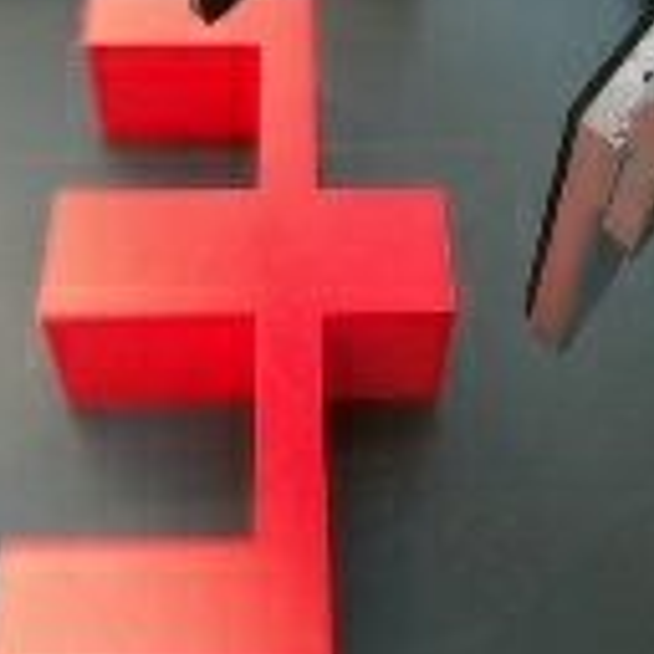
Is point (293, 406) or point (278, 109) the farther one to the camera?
point (278, 109)

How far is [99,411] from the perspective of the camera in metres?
0.212

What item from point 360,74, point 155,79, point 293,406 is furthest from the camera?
point 360,74

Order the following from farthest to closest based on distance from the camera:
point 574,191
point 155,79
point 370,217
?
point 155,79, point 370,217, point 574,191

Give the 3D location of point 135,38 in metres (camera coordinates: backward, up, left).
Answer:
(-0.231, 0.063, 0.056)

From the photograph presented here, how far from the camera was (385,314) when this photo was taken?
0.193 metres

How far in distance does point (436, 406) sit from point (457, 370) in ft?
0.035

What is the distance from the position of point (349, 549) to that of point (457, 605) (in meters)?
0.028

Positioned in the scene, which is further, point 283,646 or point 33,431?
point 33,431

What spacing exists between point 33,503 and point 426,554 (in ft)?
0.322

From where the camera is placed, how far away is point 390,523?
0.659 ft

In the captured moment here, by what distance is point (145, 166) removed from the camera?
25.0cm

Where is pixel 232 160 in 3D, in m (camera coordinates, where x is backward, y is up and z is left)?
(-0.252, 0.040, 0.030)

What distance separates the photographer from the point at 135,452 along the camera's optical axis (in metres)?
0.207

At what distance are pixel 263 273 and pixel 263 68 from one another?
0.056m

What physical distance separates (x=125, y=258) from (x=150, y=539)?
52 mm

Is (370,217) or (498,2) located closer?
(370,217)

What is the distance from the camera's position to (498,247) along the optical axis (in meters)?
0.240

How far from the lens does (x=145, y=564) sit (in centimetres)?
16.3

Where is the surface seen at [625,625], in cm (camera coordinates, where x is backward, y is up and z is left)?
(-19.1, -5.4, -7.2)

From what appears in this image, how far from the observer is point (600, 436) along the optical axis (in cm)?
21.3

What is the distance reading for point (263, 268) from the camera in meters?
0.196

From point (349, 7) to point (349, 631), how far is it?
0.559ft
